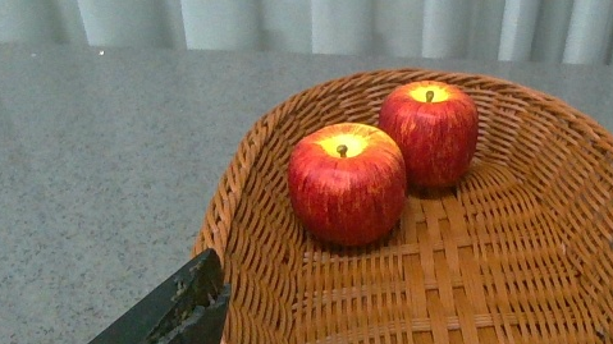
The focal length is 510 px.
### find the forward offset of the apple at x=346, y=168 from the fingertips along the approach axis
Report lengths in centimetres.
16.1 centimetres in the pointing direction.

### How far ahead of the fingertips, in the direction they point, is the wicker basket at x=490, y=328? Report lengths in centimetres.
Still 10.4 centimetres.

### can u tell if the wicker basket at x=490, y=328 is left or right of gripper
Right.

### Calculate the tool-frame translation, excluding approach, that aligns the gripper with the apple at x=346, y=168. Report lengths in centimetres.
The alignment correction needed for the apple at x=346, y=168 in the tool frame is 2.8 centimetres to the left and 8.0 centimetres down.

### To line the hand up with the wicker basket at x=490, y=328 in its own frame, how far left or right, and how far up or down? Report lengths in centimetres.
Shift 4.8 centimetres to the right and 14.2 centimetres down.

